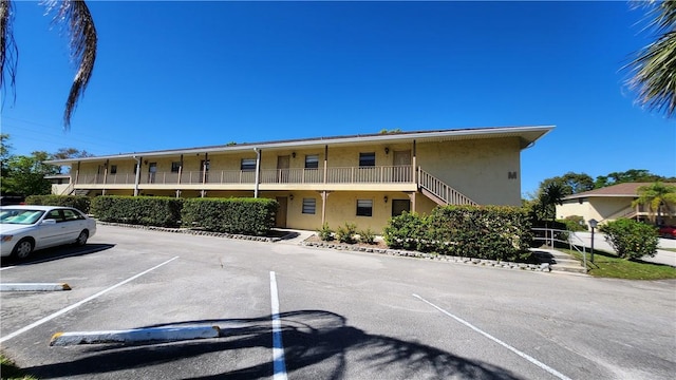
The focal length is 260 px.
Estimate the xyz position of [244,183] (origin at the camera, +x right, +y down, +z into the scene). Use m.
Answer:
(-6.26, -0.46, 17.61)

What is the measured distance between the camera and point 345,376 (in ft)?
8.91

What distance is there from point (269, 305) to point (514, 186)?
520 inches

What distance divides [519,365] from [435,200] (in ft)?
31.8

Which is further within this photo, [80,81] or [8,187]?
[8,187]

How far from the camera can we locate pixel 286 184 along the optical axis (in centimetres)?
1600

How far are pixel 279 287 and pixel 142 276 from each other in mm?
3354

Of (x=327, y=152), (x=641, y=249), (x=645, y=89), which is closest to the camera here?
(x=645, y=89)

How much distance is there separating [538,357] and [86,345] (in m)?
5.50

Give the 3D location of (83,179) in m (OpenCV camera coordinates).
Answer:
(-24.92, -0.98, 25.80)

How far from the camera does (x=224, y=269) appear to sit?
23.2 ft

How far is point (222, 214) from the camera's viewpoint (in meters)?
14.2

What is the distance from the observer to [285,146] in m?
15.8

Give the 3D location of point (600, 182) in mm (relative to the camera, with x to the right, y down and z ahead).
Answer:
(59081, -1783, 59188)

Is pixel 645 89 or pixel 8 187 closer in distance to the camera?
pixel 645 89

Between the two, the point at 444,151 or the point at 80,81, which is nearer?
the point at 80,81

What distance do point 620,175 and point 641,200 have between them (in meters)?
48.0

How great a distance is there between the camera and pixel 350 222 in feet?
52.0

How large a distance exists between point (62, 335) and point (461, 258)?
10.3 m

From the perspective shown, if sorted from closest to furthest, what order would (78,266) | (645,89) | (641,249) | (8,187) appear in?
(645,89), (78,266), (641,249), (8,187)

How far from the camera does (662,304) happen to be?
5.88 m

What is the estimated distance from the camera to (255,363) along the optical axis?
288cm

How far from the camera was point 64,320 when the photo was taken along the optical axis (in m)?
3.79
